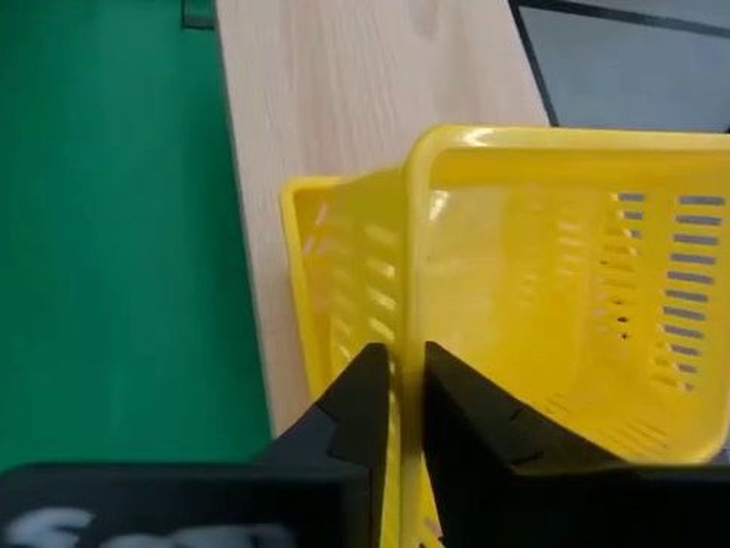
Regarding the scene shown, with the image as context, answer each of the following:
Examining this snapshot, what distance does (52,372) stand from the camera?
0.293 m

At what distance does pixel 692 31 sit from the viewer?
2.561 meters

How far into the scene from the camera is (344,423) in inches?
2.68

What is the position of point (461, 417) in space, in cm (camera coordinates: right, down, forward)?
(1.4, 2.1, 7.4)

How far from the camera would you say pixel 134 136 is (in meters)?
0.358

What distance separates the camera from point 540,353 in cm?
20.6

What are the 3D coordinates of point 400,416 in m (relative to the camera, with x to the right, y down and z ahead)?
(0.007, 0.028, 0.099)

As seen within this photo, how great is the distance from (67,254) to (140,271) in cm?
4.6

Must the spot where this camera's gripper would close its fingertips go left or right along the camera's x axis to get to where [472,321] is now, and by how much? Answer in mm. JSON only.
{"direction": "right", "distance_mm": 34}

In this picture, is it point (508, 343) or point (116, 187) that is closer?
point (508, 343)

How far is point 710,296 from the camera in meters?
0.179

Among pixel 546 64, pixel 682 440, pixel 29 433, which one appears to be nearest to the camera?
pixel 682 440

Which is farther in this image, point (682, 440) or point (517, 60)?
point (517, 60)

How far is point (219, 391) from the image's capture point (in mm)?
325

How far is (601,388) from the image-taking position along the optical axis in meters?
0.204

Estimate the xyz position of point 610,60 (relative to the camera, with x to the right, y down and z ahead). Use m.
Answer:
(1.089, -0.949, 2.213)

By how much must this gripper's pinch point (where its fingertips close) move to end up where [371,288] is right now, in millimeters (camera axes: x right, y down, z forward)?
(-6, -15, 14)

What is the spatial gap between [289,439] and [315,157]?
0.186 metres

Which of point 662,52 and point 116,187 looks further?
point 662,52

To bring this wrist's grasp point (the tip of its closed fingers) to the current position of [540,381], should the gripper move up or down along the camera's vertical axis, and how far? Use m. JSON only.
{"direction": "down", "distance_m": 0.026}

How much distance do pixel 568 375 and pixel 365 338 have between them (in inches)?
4.74

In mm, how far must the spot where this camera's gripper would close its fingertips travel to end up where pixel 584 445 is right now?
50

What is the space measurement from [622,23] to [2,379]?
2.798 metres

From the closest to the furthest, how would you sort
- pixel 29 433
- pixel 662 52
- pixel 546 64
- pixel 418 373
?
pixel 418 373 → pixel 29 433 → pixel 546 64 → pixel 662 52

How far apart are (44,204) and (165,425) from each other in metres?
0.166

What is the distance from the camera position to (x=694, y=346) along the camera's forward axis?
184 mm

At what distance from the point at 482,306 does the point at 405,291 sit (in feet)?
0.338
